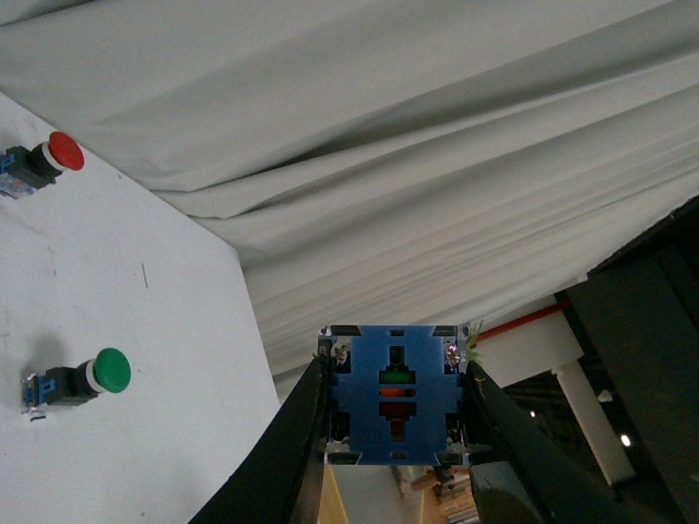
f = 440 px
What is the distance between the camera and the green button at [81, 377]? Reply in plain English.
Looking through the camera, the green button at [81, 377] is about 34.8 centimetres away.
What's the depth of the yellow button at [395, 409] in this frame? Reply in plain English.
The distance from the camera to the yellow button at [395, 409] is 9.1 centimetres.
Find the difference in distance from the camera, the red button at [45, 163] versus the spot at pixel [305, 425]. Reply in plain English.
Relative to the camera, the red button at [45, 163] is deeper than the spot at pixel [305, 425] by 32.1 centimetres.
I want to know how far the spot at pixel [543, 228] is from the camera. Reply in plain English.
The estimated depth of the spot at pixel [543, 228] from the camera is 116.8 centimetres.
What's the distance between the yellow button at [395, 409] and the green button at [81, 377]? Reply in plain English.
distance from the yellow button at [395, 409] to the green button at [81, 377] is roughly 34.7 centimetres
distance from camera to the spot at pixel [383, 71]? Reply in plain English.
The spot at pixel [383, 71] appears at a camera distance of 56.1 centimetres.
